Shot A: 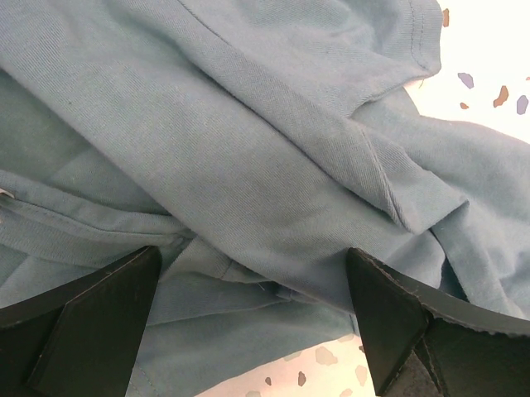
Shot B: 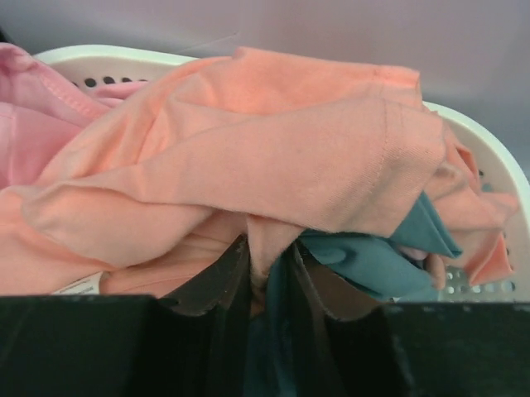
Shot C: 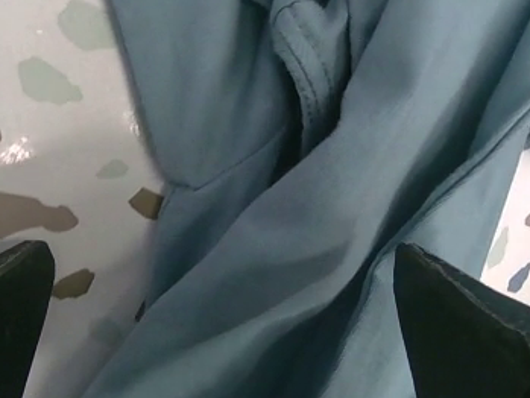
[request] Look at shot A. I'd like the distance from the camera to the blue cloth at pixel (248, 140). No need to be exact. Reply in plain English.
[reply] Around 0.13m.
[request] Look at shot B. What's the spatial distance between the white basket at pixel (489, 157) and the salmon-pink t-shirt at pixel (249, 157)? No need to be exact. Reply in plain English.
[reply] ~0.20m
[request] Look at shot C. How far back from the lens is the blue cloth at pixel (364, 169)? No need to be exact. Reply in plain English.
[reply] Close to 0.15m.
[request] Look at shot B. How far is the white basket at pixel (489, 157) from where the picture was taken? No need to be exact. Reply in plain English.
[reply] Estimated at 0.23m.
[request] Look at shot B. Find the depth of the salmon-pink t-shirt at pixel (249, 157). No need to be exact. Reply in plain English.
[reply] About 0.12m from the camera.
